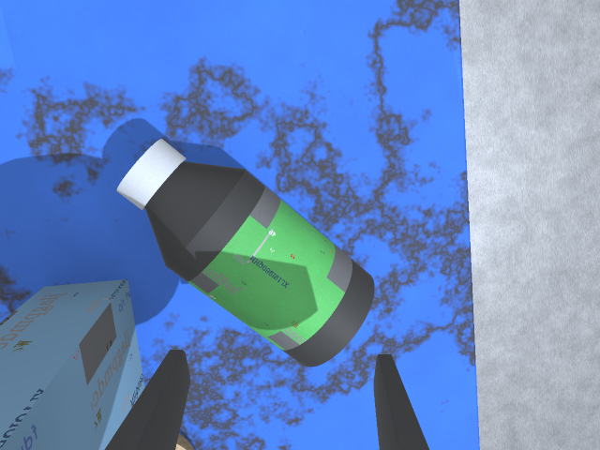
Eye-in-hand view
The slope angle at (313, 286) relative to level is 23 deg.
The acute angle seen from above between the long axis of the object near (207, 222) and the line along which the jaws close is 41 deg.
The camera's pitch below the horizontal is 74 deg.
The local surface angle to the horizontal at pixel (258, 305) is 21 deg.
